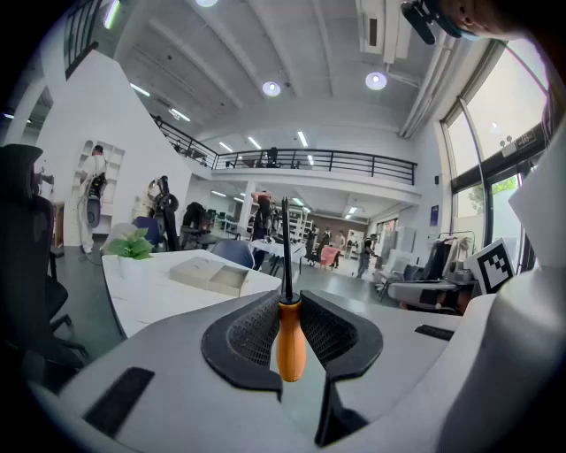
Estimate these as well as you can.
### Estimate the distance from the camera to pixel (238, 249). [feet] Reply in plain English.
The camera is separated from pixel (238, 249) by 4.2 feet.

### how far is it pixel (325, 284) to pixel (238, 249)
[feet] Reply in plain English.
The 3D distance between pixel (325, 284) and pixel (238, 249) comes to 7.9 feet.

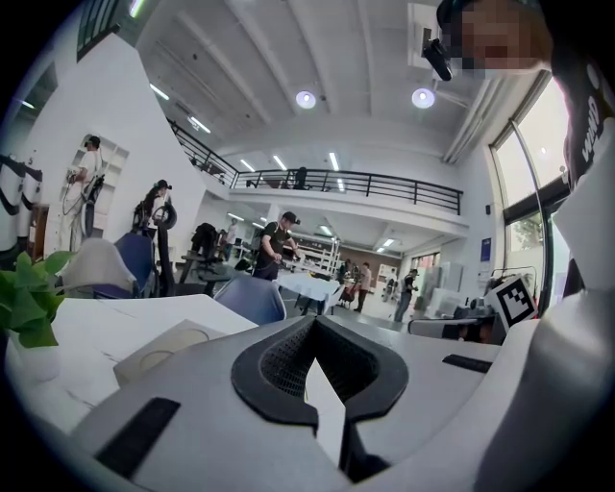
### Estimate the distance from the camera to pixel (277, 184). [feet] Reply in plain English.
The camera is separated from pixel (277, 184) by 15.1 feet.

### how far is it pixel (264, 144) to pixel (247, 302)
[feet] Reply in plain English.
The 3D distance between pixel (264, 144) and pixel (247, 302) comes to 20.3 feet.

